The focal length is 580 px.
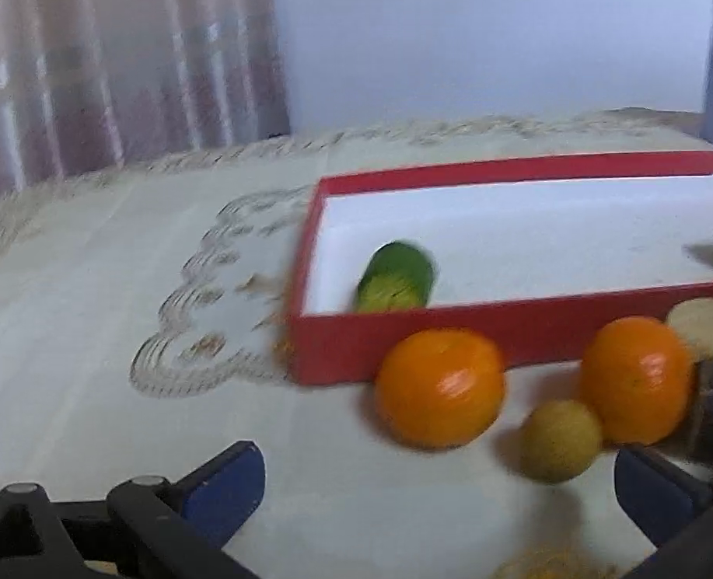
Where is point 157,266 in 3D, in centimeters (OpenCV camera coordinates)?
(-13.6, -1.6, 37.9)

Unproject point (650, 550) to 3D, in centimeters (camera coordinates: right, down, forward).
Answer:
(8.4, 7.7, 14.1)

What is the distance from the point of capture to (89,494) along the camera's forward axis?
19.4 centimetres

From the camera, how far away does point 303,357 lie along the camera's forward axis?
0.767ft

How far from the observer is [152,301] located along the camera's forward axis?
33.4 cm

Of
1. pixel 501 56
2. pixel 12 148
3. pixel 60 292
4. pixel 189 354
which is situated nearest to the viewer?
pixel 189 354

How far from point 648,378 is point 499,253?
0.545 ft

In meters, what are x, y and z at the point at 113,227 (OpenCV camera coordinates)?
(-0.213, -0.054, 0.471)

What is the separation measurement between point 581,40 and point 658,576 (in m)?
1.223

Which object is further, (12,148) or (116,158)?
(116,158)

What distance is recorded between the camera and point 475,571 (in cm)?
14.8

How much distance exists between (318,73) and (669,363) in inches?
50.86

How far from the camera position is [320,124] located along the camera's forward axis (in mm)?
1385

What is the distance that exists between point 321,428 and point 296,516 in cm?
4.4

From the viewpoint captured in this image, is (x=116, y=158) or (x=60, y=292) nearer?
(x=60, y=292)

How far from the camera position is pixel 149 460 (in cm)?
21.0

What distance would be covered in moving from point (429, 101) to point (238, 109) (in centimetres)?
45.2

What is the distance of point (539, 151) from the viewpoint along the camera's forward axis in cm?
53.2

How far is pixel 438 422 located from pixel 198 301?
0.186 meters

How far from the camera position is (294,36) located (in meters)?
1.307

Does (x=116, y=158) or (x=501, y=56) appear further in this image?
(x=501, y=56)

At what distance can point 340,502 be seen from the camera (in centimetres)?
18.2

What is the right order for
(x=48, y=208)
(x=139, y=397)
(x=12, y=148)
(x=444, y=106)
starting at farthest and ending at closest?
(x=444, y=106), (x=12, y=148), (x=48, y=208), (x=139, y=397)
